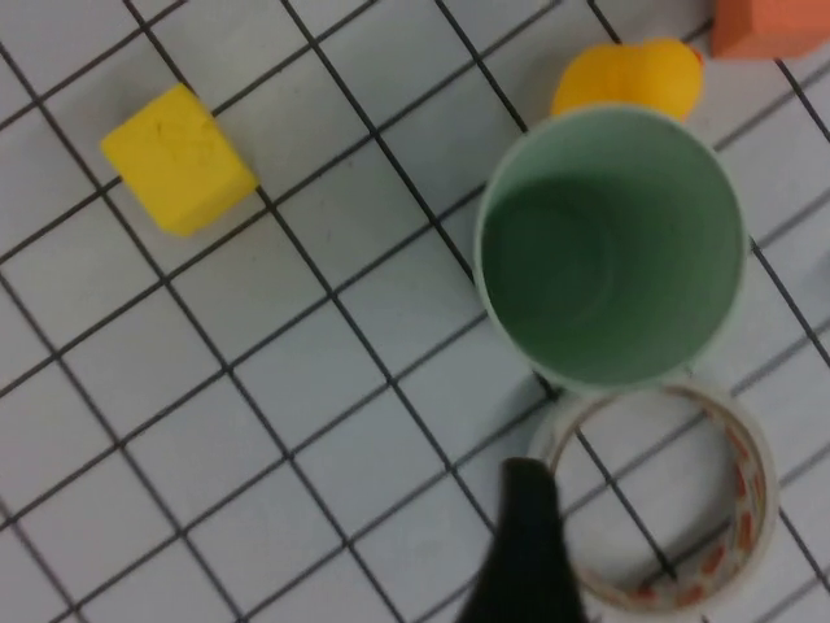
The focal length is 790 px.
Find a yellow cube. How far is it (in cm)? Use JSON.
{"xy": [179, 158], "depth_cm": 28.0}
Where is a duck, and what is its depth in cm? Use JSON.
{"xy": [628, 77], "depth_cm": 27.5}
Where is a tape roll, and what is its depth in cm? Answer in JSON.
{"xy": [663, 500], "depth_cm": 31.2}
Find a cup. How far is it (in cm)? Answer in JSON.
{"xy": [611, 248], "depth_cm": 30.3}
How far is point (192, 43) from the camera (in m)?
0.316
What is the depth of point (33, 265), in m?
0.313
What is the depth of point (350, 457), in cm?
31.6
